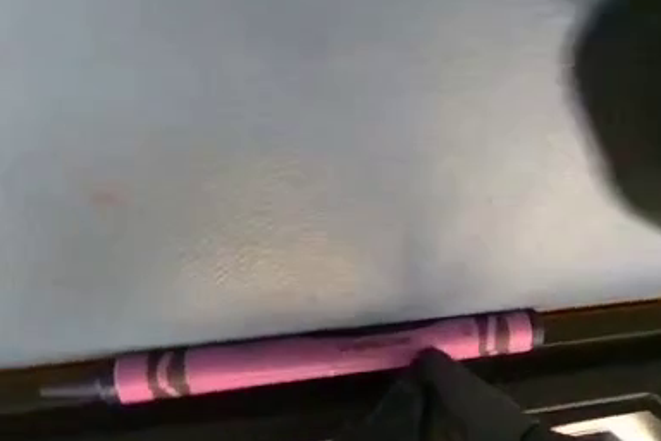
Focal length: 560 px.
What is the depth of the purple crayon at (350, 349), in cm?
10.2
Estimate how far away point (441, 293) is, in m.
0.102
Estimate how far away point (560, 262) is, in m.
0.100
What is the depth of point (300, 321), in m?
0.101
